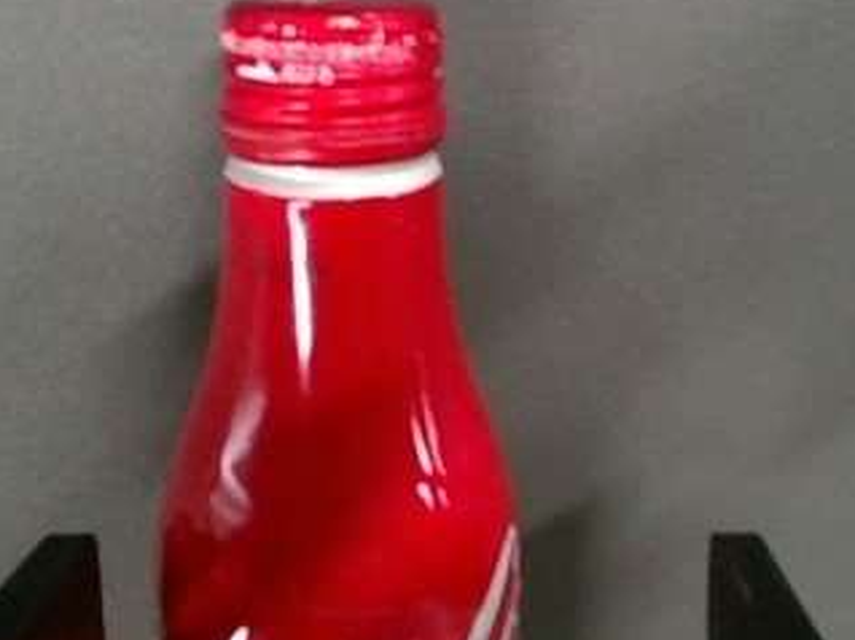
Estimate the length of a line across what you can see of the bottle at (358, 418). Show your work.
Physical size ≈ 4.0 cm
Opposite edges: (186, 418), (487, 418)
Size in pixels = 487 − 186 = 301 px
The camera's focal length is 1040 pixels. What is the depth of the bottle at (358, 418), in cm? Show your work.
Distance from the camera = focal length × physical size ÷ size in pixels = 1040 × 4.0 ÷ 301 = 13.8 cm
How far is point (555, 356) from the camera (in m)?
0.167
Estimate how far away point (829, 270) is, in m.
0.170
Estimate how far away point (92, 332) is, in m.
0.155
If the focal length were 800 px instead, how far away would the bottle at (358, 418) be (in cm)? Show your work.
Distance from the camera = focal length × physical size ÷ size in pixels = 800 × 4.0 ÷ 301 = 10.6 cm
